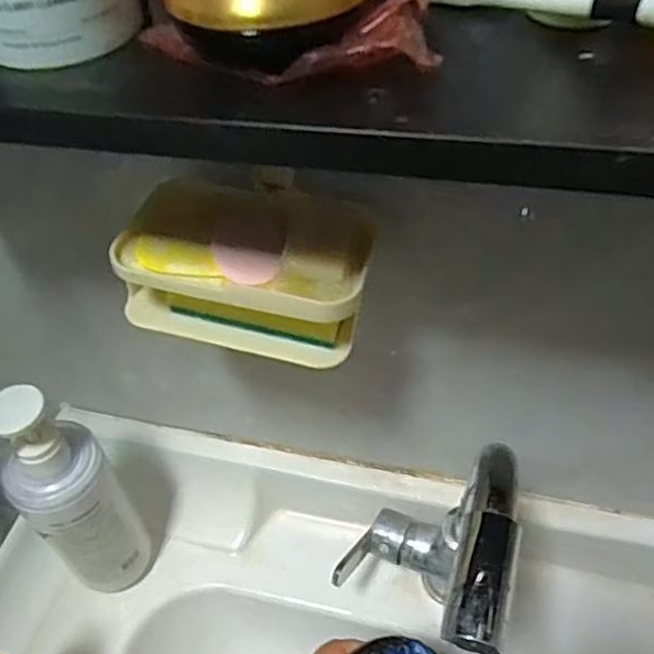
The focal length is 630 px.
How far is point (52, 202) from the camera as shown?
1.582ft

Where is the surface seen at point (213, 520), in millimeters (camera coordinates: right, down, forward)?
(-117, 198, 603)

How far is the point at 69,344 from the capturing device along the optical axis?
577 mm

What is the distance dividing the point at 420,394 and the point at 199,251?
22.9cm

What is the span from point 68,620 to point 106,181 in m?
0.392

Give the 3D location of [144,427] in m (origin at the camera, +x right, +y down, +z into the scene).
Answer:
(-0.192, 0.110, 0.633)

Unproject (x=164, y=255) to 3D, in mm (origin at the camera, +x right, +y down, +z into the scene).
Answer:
(-89, -34, 340)

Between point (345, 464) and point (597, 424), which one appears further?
point (345, 464)

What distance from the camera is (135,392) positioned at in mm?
592

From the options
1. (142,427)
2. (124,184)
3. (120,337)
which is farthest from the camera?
(142,427)

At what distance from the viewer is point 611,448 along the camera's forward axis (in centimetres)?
50.7

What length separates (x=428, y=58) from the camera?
9.10 inches

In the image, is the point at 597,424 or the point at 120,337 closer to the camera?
the point at 597,424

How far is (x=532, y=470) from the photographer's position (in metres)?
0.535

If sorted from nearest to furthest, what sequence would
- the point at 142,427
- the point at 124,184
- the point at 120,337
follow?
the point at 124,184
the point at 120,337
the point at 142,427

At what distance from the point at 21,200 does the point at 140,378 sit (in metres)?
0.185

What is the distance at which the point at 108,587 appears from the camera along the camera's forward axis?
1.716ft

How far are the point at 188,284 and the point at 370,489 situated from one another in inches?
12.46

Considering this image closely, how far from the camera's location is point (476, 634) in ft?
0.903

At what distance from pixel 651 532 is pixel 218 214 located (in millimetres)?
423

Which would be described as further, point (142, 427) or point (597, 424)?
point (142, 427)

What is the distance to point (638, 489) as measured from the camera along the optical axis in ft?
1.717

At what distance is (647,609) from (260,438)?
1.206ft
